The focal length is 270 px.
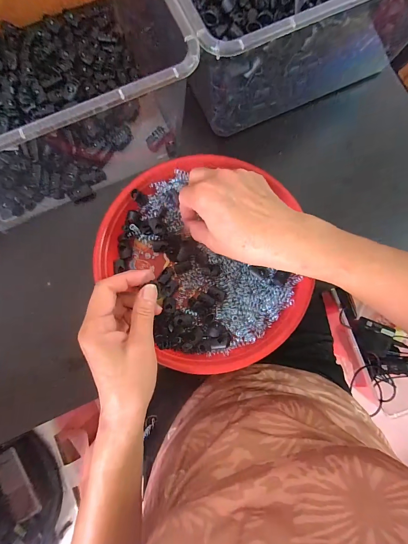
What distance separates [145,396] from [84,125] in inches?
12.48

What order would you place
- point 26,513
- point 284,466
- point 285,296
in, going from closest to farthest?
point 284,466 → point 285,296 → point 26,513

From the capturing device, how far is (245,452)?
286 mm

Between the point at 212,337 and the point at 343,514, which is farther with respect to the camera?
the point at 212,337

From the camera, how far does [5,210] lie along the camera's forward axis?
1.088 feet

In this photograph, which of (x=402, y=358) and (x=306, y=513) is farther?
(x=402, y=358)

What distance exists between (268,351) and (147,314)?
137 mm

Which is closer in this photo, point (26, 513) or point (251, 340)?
point (251, 340)

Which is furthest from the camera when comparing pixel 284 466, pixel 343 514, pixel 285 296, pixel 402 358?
pixel 402 358

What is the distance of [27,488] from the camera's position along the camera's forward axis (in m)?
0.534

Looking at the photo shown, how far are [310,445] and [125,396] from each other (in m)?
0.186

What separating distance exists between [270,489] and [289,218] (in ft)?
0.751

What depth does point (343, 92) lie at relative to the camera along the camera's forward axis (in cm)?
36.3

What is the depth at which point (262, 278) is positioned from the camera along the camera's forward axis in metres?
0.307

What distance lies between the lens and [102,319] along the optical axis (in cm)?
23.0

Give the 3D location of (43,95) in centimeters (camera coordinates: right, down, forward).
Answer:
(-19.3, -21.2, 33.0)

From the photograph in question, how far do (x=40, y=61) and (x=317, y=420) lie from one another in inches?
21.63

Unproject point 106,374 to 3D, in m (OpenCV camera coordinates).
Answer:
(-0.081, 0.086, 0.229)

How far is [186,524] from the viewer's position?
23.4cm

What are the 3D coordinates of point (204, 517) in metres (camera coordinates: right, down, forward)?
(0.001, 0.209, 0.233)

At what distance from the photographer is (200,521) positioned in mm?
232

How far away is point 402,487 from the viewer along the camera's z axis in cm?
19.7
